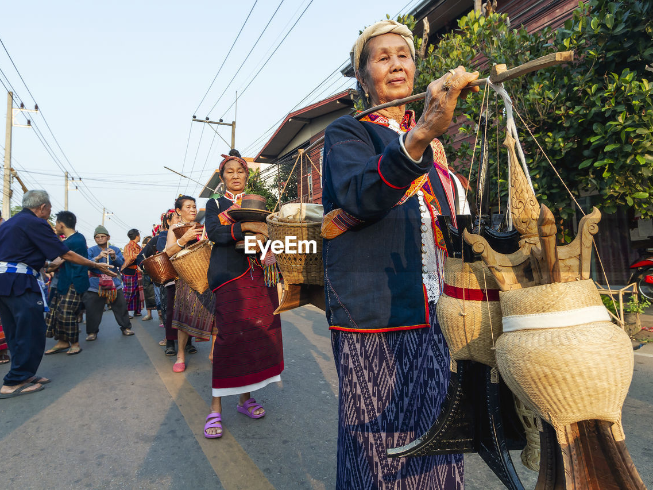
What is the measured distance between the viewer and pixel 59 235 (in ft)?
23.5

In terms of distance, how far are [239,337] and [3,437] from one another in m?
1.90

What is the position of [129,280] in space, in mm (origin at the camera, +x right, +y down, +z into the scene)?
(-4471, 795, 9496)

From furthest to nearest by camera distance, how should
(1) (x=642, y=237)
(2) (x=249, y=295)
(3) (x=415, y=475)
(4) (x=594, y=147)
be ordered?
(1) (x=642, y=237)
(4) (x=594, y=147)
(2) (x=249, y=295)
(3) (x=415, y=475)

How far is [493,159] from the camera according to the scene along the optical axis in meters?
4.67

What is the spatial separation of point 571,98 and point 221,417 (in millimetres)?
4811

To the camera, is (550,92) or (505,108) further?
(550,92)

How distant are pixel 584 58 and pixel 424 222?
4326 millimetres

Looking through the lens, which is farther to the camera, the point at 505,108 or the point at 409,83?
the point at 409,83

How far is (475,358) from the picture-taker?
1045 millimetres

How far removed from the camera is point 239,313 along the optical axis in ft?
10.7

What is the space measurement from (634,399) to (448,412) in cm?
318

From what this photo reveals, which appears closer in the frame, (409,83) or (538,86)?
(409,83)

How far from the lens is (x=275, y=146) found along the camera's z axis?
67.2 feet

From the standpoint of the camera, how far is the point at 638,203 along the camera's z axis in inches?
164

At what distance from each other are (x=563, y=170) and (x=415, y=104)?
2.64 metres

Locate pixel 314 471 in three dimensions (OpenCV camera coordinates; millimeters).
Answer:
(-71, 1350, 2458)

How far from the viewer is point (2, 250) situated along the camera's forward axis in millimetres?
4283

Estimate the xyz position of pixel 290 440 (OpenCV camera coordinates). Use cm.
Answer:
(-25, 137, 289)

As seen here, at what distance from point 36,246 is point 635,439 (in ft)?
18.0

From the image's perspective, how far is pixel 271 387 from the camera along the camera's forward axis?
13.5 ft

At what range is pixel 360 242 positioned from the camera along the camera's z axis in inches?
53.6

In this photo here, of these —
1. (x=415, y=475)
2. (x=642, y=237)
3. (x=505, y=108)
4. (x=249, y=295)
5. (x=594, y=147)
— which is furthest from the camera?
(x=642, y=237)
